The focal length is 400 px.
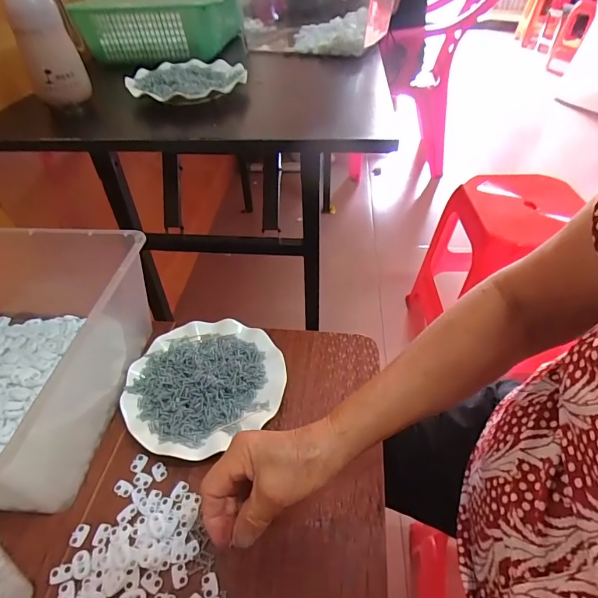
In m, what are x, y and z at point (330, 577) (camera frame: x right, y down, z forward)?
(0.028, 0.242, 0.349)

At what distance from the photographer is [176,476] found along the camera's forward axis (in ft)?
1.362

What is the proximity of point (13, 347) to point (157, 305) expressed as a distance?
0.359 meters

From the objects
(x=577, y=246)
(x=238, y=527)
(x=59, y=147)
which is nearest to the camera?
(x=577, y=246)

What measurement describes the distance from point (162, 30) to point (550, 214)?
85.6 cm

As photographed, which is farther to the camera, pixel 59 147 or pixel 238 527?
pixel 59 147

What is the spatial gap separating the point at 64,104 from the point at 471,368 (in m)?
0.662

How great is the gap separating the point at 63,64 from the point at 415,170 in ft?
5.859

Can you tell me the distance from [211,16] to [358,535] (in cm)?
88.8

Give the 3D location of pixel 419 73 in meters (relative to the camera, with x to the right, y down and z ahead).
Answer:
(0.540, -1.012, 1.801)

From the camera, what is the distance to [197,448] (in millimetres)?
416

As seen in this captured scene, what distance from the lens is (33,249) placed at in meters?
0.523

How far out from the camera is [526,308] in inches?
12.04

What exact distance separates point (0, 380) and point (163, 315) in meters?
0.418

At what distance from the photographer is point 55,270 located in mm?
543

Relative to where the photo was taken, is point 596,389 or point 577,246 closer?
point 596,389

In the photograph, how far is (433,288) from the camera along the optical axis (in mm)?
1240

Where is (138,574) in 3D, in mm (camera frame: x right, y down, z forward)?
(-139, 240, 348)

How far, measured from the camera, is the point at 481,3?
1.496 meters

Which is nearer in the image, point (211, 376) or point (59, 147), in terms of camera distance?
point (211, 376)

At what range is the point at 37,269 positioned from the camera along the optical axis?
21.61 inches

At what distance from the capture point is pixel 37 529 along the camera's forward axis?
1.242 feet

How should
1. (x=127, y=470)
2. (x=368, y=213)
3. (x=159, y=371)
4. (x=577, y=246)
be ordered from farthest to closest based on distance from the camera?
(x=368, y=213)
(x=159, y=371)
(x=127, y=470)
(x=577, y=246)
